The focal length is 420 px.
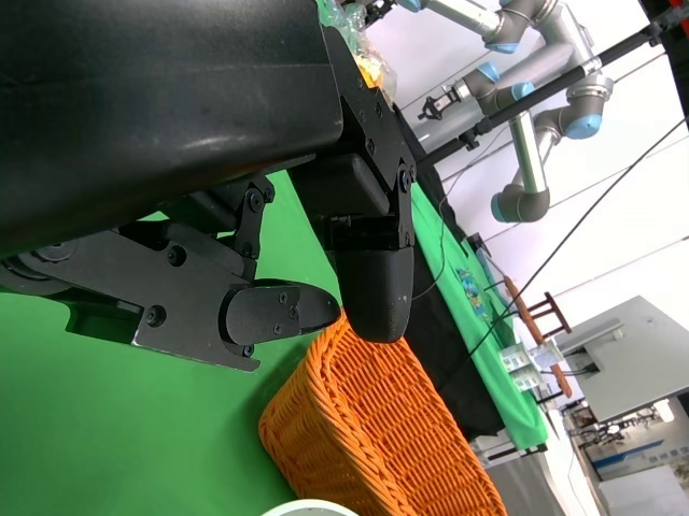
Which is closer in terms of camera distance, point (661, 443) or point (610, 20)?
point (610, 20)

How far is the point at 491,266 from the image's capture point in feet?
5.257

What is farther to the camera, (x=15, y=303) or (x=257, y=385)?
(x=257, y=385)

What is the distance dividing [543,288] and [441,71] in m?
1.003

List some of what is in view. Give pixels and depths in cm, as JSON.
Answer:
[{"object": "basket", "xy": [378, 430], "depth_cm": 41.8}]

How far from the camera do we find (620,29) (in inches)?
56.94

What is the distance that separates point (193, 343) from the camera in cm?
9.5

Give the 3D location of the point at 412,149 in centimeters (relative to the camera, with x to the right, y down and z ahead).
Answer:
(17.6, -31.3, 121.1)

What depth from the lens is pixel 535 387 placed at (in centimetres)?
101.3

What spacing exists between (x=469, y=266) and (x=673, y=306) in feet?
3.998

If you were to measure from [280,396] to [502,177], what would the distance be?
5.413ft

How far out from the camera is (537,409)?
3.186 ft

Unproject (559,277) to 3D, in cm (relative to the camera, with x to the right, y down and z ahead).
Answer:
(89.3, 8.0, 180.8)

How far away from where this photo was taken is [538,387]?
1012 millimetres

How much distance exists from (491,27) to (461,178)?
0.591 m

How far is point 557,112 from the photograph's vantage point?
1473 mm

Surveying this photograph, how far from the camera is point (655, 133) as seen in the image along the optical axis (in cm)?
159.5

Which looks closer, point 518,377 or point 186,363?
point 186,363
